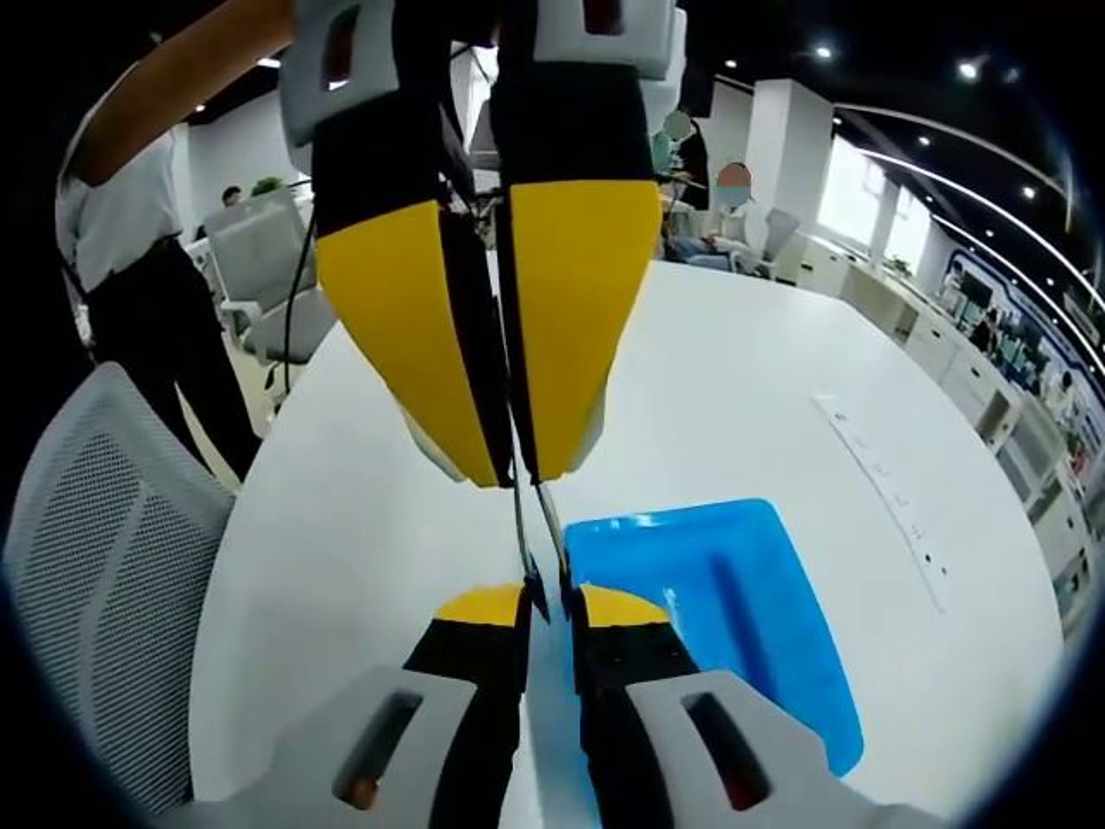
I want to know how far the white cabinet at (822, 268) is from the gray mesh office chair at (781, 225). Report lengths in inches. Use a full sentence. A straight line from the white cabinet at (822, 268) to the gray mesh office chair at (781, 225) would be 43.5 inches long.
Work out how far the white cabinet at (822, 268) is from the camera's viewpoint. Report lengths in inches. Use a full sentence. The scene depth at the white cabinet at (822, 268) is 90.9 inches.
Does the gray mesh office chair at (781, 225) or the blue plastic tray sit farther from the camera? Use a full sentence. Looking at the gray mesh office chair at (781, 225) and the blue plastic tray, the one further back is the gray mesh office chair.
